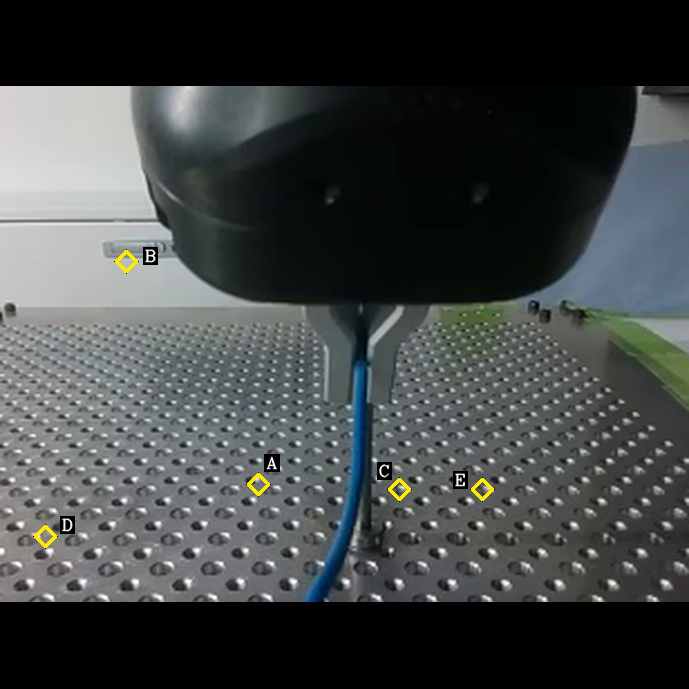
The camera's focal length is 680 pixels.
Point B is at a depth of 1093 mm.
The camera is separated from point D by 280 mm.
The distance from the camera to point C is 327 mm.
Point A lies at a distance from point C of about 68 mm.
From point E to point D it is 199 mm.
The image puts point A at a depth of 326 mm.
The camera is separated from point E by 329 mm.
